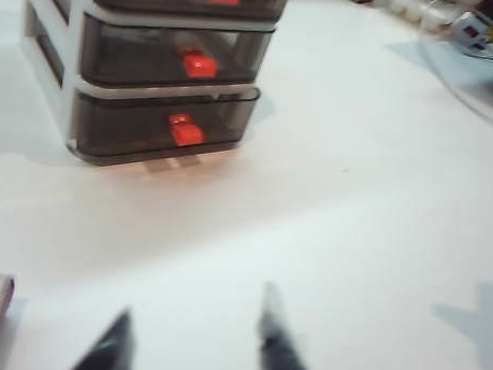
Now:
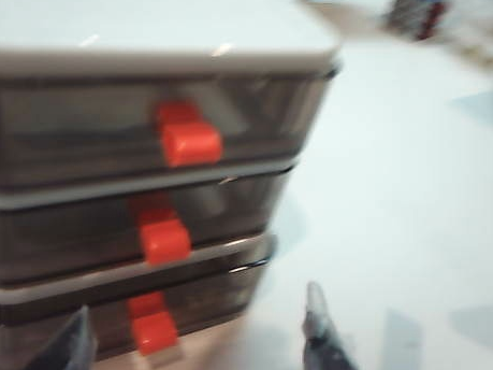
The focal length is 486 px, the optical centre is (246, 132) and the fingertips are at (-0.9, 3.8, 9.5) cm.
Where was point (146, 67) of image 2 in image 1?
out of view
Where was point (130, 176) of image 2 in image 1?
[182, 17]
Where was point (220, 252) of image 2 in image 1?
[227, 90]
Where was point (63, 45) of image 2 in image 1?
out of view
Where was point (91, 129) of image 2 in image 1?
out of view
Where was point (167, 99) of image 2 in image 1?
out of view
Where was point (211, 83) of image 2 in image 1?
out of view
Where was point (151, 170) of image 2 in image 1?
[194, 15]
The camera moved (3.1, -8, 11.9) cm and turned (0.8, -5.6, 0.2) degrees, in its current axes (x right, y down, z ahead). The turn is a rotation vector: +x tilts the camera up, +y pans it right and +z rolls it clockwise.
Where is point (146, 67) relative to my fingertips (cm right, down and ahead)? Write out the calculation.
In image 1: out of view, so can't triangulate
Depth by eye ≈ 14.9 cm
Right of the camera = (x - centre x) * depth / focal length = (146 - 246) * 14.9 / 486 = -3.1 cm
Down from the camera = (y - centre y) * depth / focal length = (67 - 132) * 14.9 / 486 = -2.0 cm
From the fingertips = (right, down, depth) - fingertips = (-3.1, -2.0, 14.9) - (-0.9, 3.8, 9.5) = (-2.2, -5.8, 5.4) cm
Would closing now pinch that exact spot? no
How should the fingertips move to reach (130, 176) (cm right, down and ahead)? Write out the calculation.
In image 1: (182, 17)
Lens distortion: small
With the camera's turn undone = (182, 17) rotated by (-0.8, 5.6, -0.2) degrees = (230, 25)
Disparity in y = 25 - 176 = -151 px
Pixels from centre = 25 - 132 = -107 px
Depth = (focal length * move down - pixels from centre * move ahead) / disparity = (486 * (-8) - (-107) * 11.9) / (-151) = (-3888 - (-1273.3)) / (-151) = -2614.7 / (-151) = 17.3 cm
Right of the camera = (x - centre x) * depth / focal length = (130 - 246) * 17.3 / 486 = -4.1 cm
Down from the camera = (y - centre y) * depth / focal length = (176 - 132) * 17.3 / 486 = 1.6 cm
From the fingertips = (right, down, depth) - fingertips = (-4.1, 1.6, 17.3) - (-0.9, 3.8, 9.5) = (-3.2, -2.2, 7.8) cm
Would closing now pinch that exact spot? no
